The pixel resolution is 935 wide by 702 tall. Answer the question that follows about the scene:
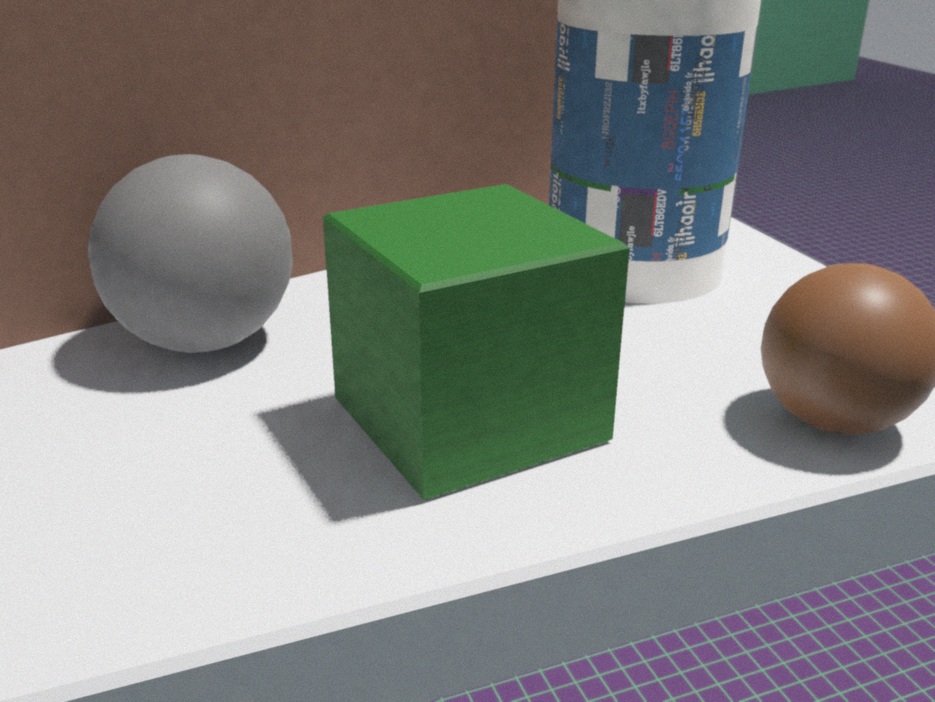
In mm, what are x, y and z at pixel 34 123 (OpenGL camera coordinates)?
(-121, 64, -263)

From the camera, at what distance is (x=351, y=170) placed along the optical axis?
1.079 ft

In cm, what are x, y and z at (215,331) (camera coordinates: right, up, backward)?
(-7.0, 0.5, -26.0)

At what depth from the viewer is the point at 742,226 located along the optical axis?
0.382m

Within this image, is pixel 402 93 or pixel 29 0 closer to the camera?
pixel 29 0

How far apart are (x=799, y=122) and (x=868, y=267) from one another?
4379mm

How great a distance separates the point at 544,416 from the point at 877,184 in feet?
11.699

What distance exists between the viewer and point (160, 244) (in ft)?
0.803

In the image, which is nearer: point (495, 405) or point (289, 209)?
point (495, 405)

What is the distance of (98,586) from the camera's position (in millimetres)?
188

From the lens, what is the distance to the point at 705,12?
27.3cm

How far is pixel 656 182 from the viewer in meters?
0.294

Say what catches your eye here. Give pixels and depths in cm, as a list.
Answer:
- ball [190,253]: 24.6 cm

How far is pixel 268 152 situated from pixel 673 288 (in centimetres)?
14.1

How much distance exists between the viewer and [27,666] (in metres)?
0.169

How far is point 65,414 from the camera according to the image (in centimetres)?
24.8

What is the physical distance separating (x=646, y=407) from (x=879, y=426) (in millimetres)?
58

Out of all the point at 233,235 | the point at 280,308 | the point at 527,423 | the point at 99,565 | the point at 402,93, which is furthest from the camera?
the point at 402,93
